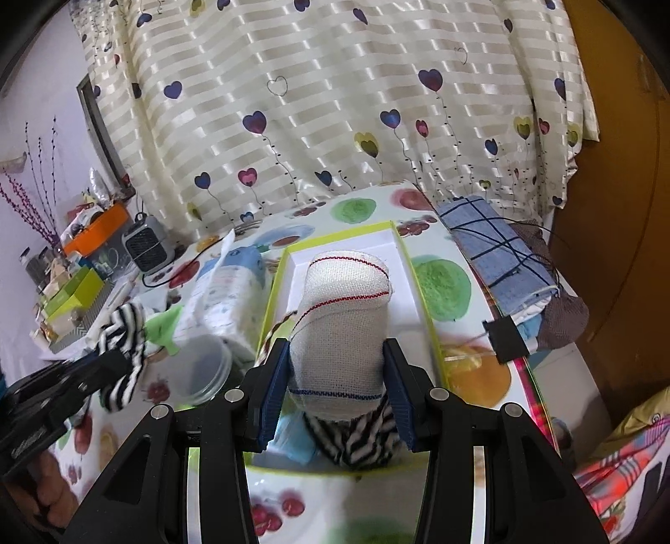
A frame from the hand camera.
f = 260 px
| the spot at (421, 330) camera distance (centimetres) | 21.9 |
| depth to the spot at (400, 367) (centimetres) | 9.4 |
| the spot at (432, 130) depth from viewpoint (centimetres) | 54.5 |
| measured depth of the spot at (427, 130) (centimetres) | 54.4 |
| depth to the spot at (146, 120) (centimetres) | 44.6 |
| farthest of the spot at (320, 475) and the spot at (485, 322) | spot at (485, 322) |
